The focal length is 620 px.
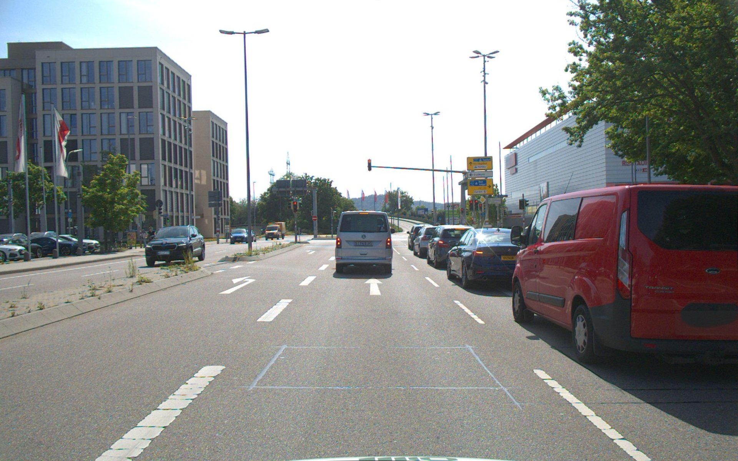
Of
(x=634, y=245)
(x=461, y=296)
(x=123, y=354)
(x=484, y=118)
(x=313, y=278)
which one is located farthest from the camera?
(x=484, y=118)

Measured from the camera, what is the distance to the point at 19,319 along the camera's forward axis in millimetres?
8758

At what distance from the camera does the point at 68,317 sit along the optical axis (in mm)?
9873

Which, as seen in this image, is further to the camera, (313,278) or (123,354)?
(313,278)

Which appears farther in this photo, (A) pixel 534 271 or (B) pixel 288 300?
(B) pixel 288 300

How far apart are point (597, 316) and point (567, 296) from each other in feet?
3.01

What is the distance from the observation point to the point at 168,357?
23.2 ft

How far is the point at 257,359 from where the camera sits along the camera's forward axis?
7.04 m

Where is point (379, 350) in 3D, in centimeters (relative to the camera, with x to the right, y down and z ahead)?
(5, 144, 758)

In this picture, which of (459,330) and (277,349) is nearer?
(277,349)

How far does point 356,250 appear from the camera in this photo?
19505 millimetres

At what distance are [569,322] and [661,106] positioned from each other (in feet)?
77.0

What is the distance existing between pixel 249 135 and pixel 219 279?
13.2 meters

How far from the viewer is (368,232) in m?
19.5

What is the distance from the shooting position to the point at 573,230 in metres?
7.71

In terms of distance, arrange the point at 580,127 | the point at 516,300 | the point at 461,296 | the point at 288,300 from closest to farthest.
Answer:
the point at 516,300
the point at 288,300
the point at 461,296
the point at 580,127

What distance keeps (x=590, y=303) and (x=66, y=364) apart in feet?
19.0

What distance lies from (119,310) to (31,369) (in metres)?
4.53

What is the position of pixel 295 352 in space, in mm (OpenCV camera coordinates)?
(-951, 1435, 7454)

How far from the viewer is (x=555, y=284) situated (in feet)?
26.9

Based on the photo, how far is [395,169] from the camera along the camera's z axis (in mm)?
48399

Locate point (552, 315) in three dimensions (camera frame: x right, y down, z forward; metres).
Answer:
(2.43, 1.16, 8.48)

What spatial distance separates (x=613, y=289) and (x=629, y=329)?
1.39ft
